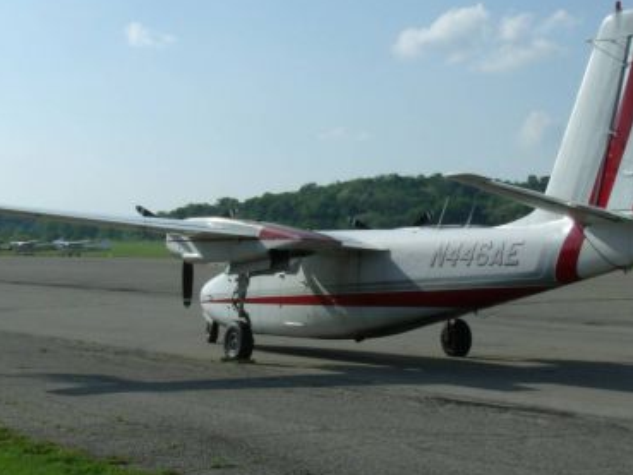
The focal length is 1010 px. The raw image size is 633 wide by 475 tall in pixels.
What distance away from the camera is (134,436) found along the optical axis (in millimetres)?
11182

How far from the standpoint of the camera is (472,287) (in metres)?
18.2

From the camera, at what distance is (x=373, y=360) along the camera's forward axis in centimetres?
2047

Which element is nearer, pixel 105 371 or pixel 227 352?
pixel 105 371

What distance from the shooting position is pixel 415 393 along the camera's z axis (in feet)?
49.9

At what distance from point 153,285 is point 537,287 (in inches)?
1277

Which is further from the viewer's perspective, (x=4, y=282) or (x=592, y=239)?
(x=4, y=282)

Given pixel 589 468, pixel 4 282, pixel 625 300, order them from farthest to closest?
1. pixel 4 282
2. pixel 625 300
3. pixel 589 468

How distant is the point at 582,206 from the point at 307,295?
23.0ft

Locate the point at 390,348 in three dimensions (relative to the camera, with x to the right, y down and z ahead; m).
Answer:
(1.66, 2.51, 22.76)

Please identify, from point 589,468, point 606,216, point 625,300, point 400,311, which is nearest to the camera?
point 589,468

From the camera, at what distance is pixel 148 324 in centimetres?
2820

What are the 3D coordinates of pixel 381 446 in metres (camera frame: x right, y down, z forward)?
(0.69, 2.22, 10.75)

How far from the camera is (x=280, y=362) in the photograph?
2043 cm

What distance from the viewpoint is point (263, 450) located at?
10457 mm

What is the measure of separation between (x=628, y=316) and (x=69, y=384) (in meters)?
19.6

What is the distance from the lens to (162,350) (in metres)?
21.8

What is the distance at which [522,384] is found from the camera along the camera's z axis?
16.3 metres

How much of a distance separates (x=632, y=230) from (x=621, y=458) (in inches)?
262

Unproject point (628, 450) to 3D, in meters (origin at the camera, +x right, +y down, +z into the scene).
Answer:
(3.27, 2.23, 10.58)

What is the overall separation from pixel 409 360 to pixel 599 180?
5529 mm

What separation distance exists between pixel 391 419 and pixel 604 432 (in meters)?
2.56
